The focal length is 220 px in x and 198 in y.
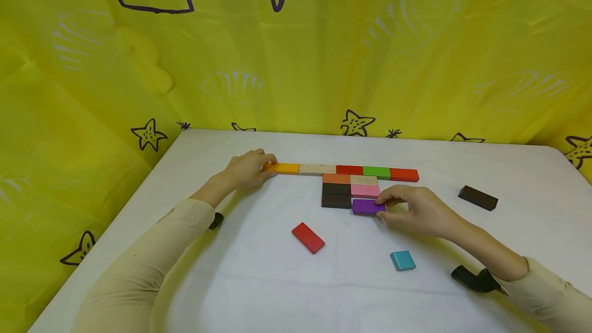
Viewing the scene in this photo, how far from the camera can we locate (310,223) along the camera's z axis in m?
0.436

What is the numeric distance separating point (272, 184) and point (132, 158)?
370mm

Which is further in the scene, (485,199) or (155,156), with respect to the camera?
(155,156)

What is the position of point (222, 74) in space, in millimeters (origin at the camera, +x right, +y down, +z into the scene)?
(-156, -231, 490)

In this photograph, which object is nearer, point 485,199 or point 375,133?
point 485,199

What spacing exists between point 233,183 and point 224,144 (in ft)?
0.788

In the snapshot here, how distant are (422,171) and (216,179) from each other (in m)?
0.446

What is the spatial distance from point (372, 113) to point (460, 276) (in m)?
0.399

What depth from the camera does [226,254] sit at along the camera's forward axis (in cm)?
40.9

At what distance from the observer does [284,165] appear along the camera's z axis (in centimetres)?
53.1

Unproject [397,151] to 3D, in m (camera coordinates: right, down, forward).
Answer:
(0.263, -0.043, 0.547)

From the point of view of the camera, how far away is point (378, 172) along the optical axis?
0.498m

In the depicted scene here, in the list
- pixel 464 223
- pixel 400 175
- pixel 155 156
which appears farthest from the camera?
pixel 155 156

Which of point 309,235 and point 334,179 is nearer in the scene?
point 309,235

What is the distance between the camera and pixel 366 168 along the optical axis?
506mm

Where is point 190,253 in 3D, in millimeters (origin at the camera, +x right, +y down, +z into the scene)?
(-189, 178, 404)

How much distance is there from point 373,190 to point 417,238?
0.407 ft

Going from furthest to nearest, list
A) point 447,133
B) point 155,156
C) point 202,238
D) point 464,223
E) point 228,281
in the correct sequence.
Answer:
point 155,156, point 447,133, point 202,238, point 228,281, point 464,223

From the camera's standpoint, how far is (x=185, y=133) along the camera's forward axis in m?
0.658

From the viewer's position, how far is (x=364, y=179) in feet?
1.598

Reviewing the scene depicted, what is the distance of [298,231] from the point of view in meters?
0.423

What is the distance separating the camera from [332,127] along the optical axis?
0.595 metres

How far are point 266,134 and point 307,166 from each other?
0.189 meters
